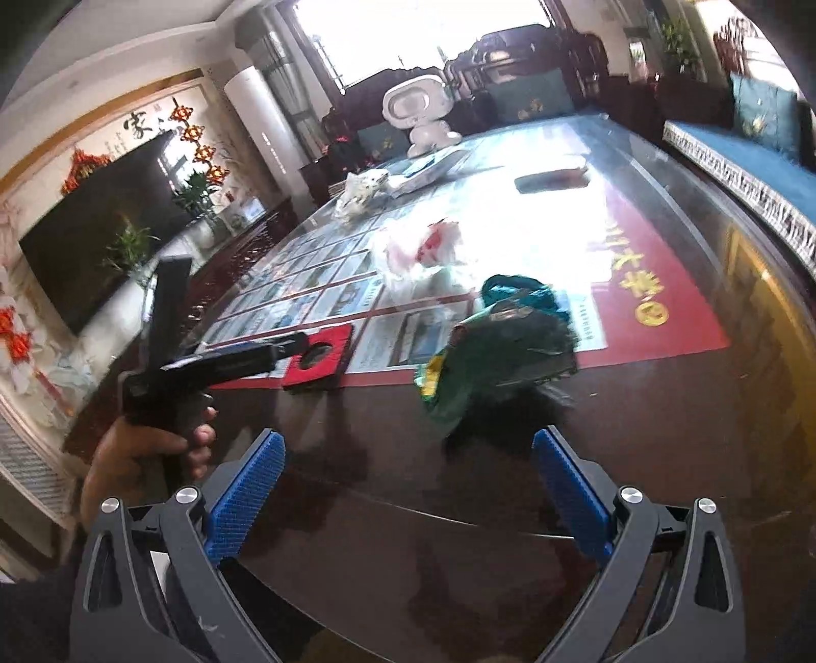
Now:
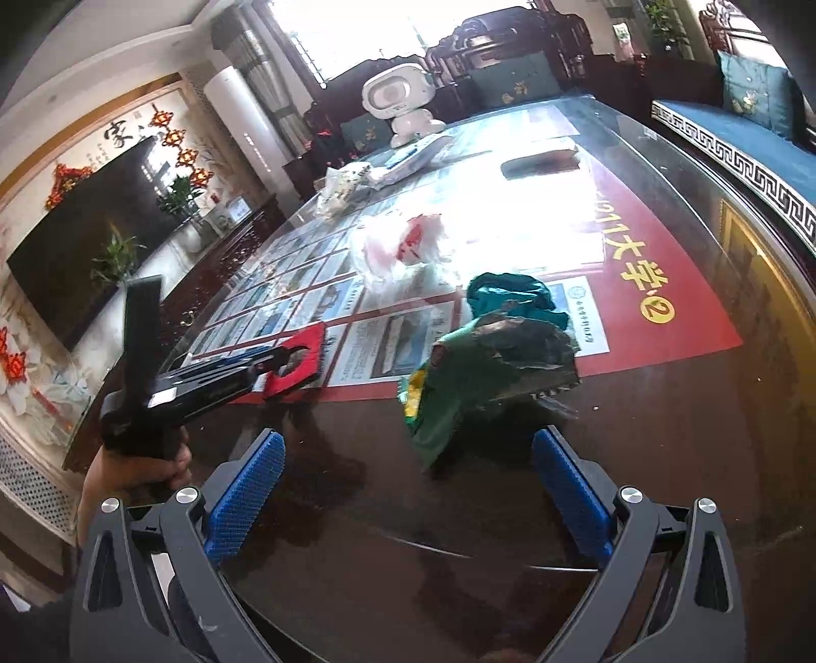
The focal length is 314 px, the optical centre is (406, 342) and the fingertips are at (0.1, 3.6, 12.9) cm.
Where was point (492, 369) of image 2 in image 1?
[501, 357]
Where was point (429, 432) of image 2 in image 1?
[444, 408]
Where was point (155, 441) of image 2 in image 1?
[170, 419]
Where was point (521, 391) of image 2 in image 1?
[525, 378]
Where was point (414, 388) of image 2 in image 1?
[431, 371]
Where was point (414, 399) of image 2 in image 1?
[431, 381]
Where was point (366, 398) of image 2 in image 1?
[383, 383]
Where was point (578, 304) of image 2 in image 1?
[580, 307]
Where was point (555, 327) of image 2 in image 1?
[559, 320]
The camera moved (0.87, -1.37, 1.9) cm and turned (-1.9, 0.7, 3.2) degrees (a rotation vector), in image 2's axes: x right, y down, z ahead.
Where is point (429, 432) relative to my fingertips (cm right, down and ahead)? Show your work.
Same point in image 1: (444, 408)
Lens distortion: small
Corrected for the turn = (444, 408) rotated by (1.9, -0.7, -3.2) degrees = (443, 395)
Disparity in y = 395 − 432 = -37 px
Pixels from centre = 395 − 342 = 53 px
Depth = (focal length × move down − pixels from centre × move ahead) / disparity = (314 × (-1.37) − 53 × 1.9) / (-37) = (-430.18 − 100.7) / (-37) = -530.88 / (-37) = 14.3 cm
Right of the camera = (x − centre x) × depth / focal length = (429 − 406) × 14.3 / 314 = 1.0 cm
Down from the camera = (y − centre y) × depth / focal length = (432 − 342) × 14.3 / 314 = 4.1 cm
From the fingertips = (right, down, depth) − fingertips = (1.0, 4.1, 14.3) − (0.1, 3.6, 12.9) = (0.9, 0.5, 1.4) cm
If I closed now, would that point be between the fingertips? maybe
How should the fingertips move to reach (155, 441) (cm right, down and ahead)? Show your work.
Same point in image 1: (170, 419)
Lens distortion: too large to triangulate
Estimated depth ≈ 14.7 cm
Right of the camera ≈ -16.2 cm
Down from the camera ≈ 6.4 cm
From the fingertips = (right, down, depth) − fingertips = (-16.2, 6.4, 14.7) − (0.1, 3.6, 12.9) = (-16.3, 2.8, 1.8) cm
If I closed now, would that point be between the fingertips? no
